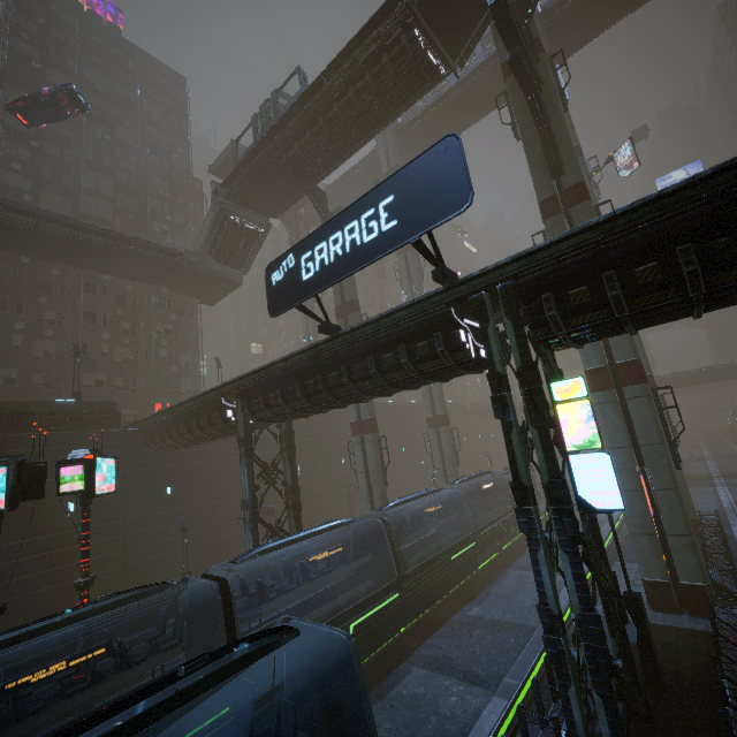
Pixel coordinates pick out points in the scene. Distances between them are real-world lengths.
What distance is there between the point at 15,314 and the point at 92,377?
731 centimetres

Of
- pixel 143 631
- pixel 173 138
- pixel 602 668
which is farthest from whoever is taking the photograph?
pixel 173 138

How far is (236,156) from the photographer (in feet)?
94.2

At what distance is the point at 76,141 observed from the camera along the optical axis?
38.8m

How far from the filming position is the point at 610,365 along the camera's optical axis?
1700 centimetres

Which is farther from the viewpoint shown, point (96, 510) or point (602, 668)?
point (96, 510)

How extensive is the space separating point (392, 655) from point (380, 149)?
44.9 meters

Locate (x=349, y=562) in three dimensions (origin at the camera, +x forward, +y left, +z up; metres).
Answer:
(15.90, 0.82, -8.37)

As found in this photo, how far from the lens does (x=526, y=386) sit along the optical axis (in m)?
9.75

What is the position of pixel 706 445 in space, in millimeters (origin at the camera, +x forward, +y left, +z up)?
(67062, -61509, -13936)

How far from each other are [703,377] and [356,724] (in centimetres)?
6060

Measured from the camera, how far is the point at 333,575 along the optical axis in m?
14.8

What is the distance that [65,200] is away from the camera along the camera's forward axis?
1448 inches

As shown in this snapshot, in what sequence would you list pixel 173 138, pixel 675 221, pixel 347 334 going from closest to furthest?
pixel 675 221 → pixel 347 334 → pixel 173 138

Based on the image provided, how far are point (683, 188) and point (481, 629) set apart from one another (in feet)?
63.3

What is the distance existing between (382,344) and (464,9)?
20690mm

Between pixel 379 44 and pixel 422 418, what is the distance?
4342 cm

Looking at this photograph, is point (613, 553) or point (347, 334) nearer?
point (347, 334)

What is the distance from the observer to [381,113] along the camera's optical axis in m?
22.7

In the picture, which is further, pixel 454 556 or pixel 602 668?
pixel 454 556

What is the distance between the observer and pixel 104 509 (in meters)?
24.0

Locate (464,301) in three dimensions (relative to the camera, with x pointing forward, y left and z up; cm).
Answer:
(1144, -298, 209)

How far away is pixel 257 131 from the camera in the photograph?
26.9m
